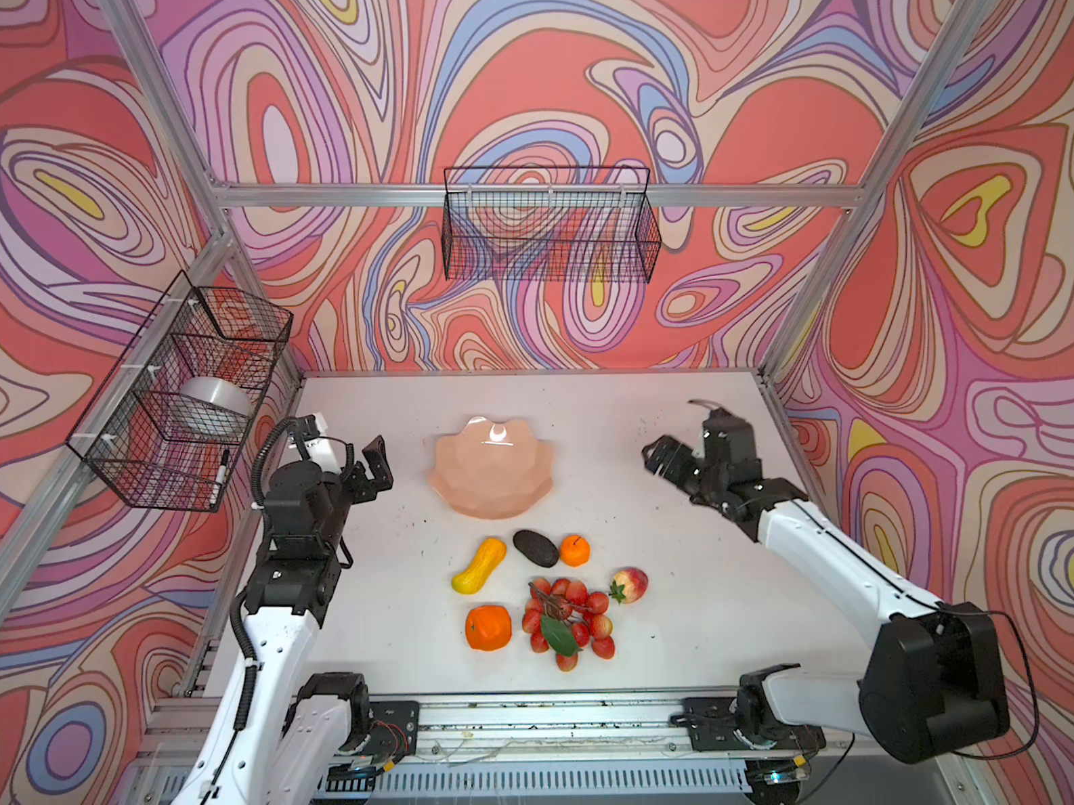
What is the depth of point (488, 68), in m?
0.802
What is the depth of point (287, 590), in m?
0.519
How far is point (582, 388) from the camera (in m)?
1.243
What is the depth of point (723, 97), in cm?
83.4
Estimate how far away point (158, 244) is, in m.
0.800
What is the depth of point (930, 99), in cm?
79.2
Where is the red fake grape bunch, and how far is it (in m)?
(563, 616), 0.822 m
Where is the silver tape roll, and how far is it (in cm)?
(220, 389), 76.2 cm
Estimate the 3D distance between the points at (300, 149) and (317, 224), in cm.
14.2
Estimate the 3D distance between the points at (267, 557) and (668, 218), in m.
0.922
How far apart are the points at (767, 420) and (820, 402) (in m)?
0.112
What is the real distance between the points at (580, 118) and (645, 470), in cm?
61.3
